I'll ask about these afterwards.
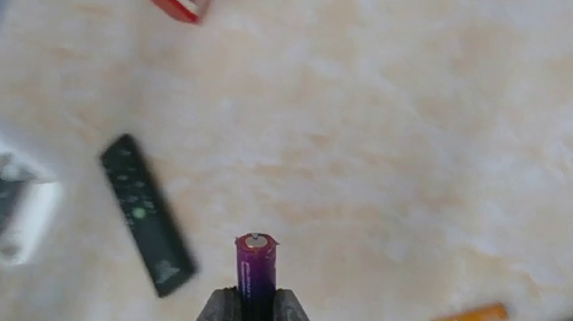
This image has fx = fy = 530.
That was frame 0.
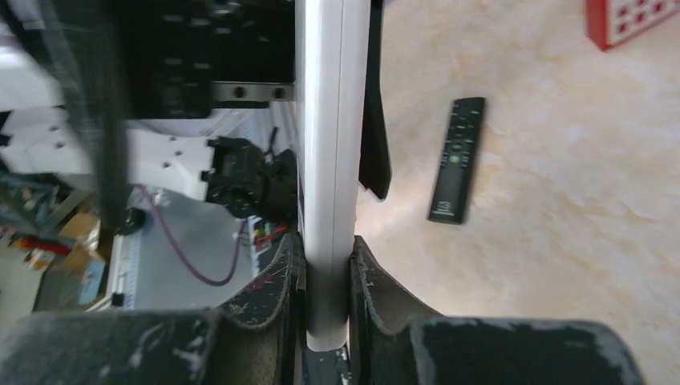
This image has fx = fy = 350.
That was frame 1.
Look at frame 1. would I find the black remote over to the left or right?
Right

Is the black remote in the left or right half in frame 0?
Left

